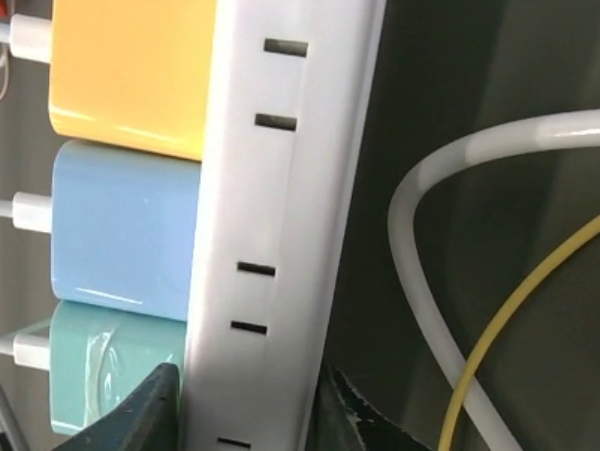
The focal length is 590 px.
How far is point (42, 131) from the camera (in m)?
0.474
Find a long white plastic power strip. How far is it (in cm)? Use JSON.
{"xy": [301, 0], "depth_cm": 10.4}
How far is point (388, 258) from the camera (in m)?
0.178
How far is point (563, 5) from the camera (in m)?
0.129
